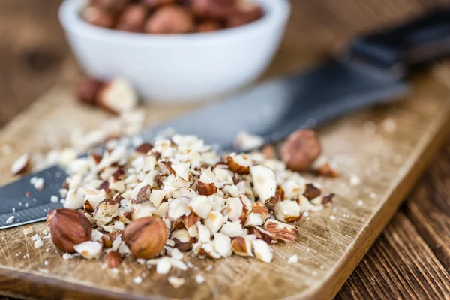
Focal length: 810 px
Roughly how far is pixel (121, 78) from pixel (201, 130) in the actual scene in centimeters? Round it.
Approximately 4 centimeters
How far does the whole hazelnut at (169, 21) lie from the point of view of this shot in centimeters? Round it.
Approximately 29 centimeters
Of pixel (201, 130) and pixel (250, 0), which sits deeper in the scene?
Pixel (250, 0)
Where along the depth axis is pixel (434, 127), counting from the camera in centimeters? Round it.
Approximately 28 centimeters
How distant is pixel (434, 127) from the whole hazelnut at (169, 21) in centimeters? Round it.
Approximately 10 centimeters
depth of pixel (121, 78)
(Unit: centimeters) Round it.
Approximately 30 centimeters
